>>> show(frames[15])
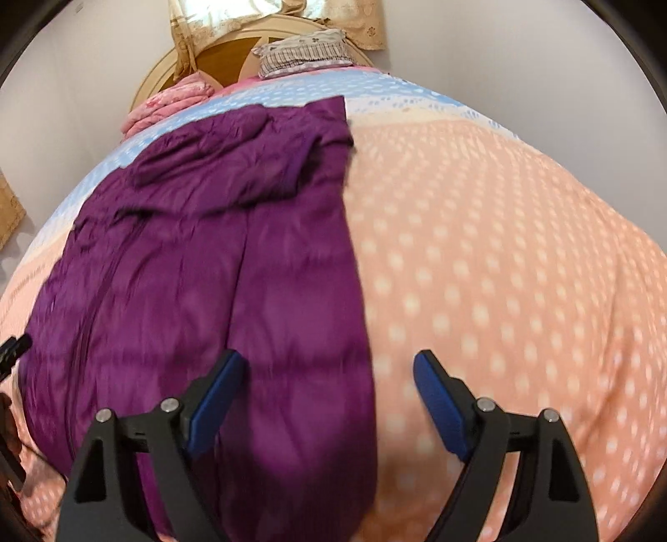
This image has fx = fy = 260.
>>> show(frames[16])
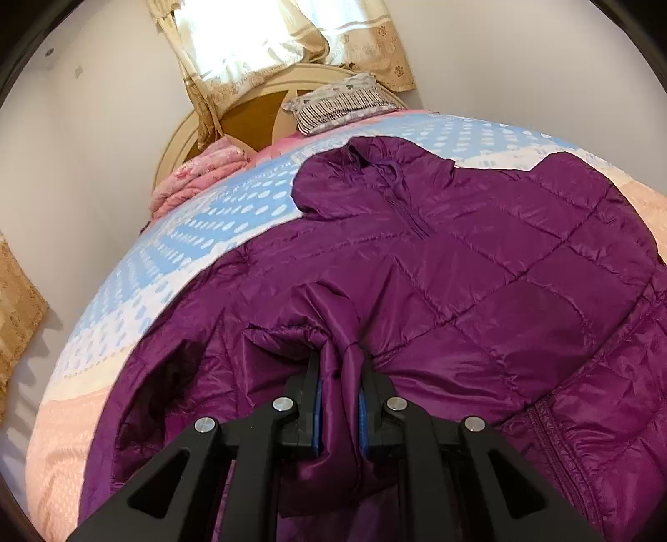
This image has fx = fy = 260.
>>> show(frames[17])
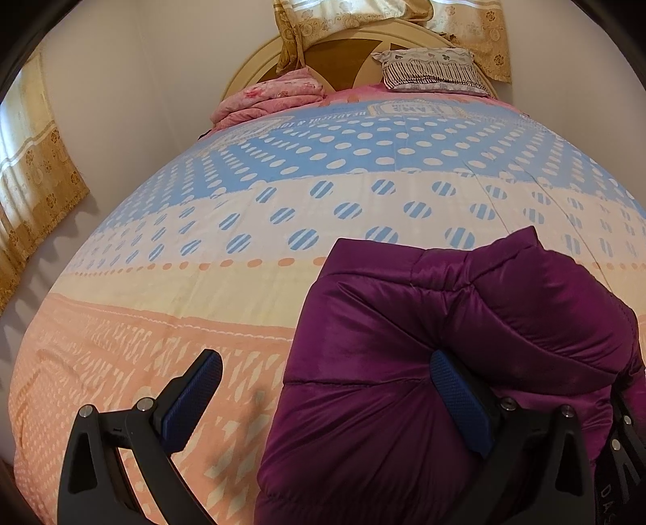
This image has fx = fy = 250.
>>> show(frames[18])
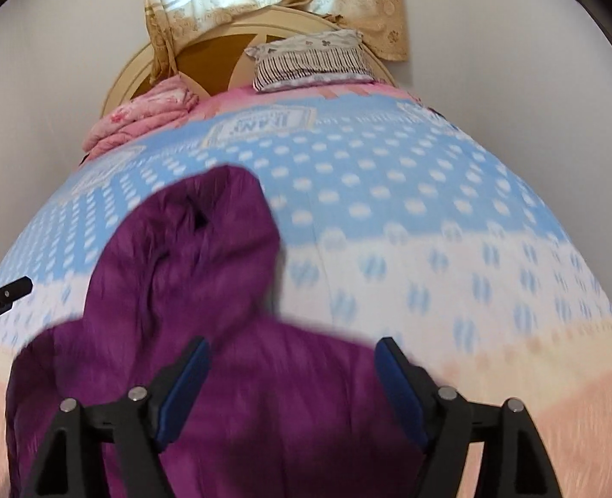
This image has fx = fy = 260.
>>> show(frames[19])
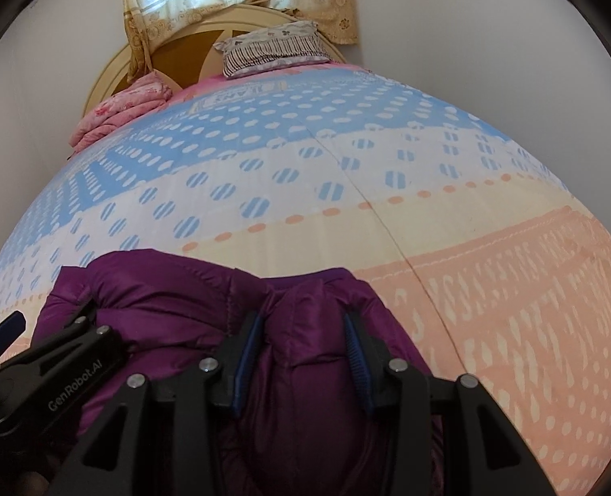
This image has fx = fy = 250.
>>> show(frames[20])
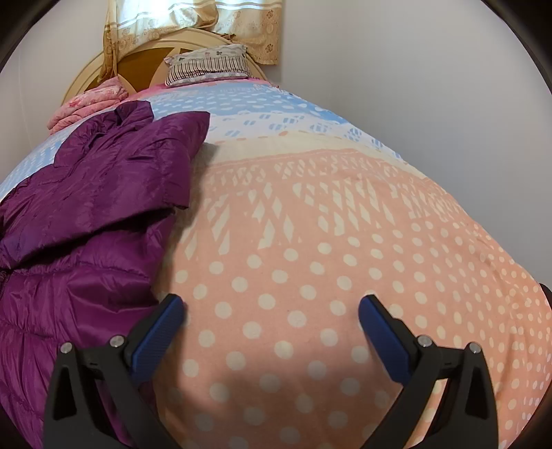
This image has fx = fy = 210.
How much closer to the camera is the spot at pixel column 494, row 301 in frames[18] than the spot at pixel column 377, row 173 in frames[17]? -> 0.087 m
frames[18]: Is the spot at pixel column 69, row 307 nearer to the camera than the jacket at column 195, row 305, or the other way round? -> the jacket at column 195, row 305
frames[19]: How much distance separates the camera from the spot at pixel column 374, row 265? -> 0.169 m
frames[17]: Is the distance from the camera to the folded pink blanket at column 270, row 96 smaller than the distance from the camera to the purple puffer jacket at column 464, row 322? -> no
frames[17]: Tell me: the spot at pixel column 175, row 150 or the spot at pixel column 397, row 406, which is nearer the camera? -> the spot at pixel column 397, row 406
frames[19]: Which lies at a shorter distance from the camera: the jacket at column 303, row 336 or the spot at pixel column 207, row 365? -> the spot at pixel column 207, row 365
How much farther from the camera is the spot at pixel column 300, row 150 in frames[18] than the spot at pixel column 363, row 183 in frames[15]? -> 0.297 m
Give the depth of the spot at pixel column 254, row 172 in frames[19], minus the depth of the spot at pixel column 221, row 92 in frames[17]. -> -1.016 m
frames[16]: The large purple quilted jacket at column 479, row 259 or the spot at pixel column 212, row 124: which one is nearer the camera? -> the large purple quilted jacket at column 479, row 259
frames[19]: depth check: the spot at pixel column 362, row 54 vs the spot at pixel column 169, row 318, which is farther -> the spot at pixel column 362, row 54
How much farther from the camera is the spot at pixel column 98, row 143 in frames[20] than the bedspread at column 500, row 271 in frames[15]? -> 0.128 m
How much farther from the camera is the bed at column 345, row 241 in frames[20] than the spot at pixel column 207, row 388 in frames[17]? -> 0.057 m
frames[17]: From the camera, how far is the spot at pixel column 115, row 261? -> 0.313 m
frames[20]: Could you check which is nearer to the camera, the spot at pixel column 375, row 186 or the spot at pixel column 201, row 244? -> the spot at pixel column 201, row 244
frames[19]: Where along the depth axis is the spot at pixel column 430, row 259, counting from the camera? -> 0.166 m
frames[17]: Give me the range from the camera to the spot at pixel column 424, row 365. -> 0.102 m
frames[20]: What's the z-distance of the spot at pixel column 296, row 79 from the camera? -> 1.426 m
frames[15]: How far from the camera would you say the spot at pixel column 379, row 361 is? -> 0.106 m
